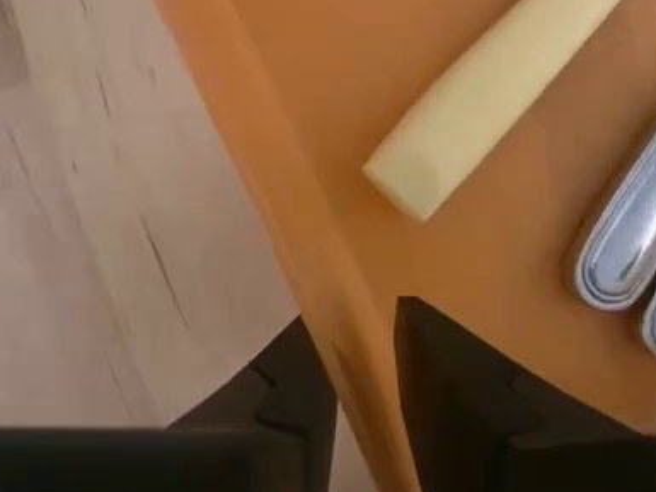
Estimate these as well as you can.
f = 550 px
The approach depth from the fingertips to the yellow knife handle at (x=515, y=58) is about 2.2 cm.
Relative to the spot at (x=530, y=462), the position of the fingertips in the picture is higher.
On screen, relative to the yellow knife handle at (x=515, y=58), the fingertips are lower.
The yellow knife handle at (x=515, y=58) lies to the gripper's right.
